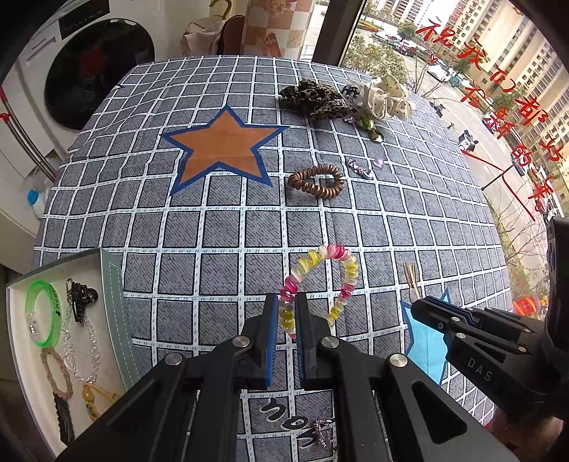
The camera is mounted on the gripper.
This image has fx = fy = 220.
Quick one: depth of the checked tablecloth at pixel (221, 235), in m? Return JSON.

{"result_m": 0.197}

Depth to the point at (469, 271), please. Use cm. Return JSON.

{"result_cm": 23.6}

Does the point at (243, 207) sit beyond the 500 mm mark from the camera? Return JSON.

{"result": false}

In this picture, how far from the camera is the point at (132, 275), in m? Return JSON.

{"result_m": 0.166}

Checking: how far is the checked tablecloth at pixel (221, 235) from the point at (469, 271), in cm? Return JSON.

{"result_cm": 33.4}

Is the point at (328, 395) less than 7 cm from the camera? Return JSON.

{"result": false}

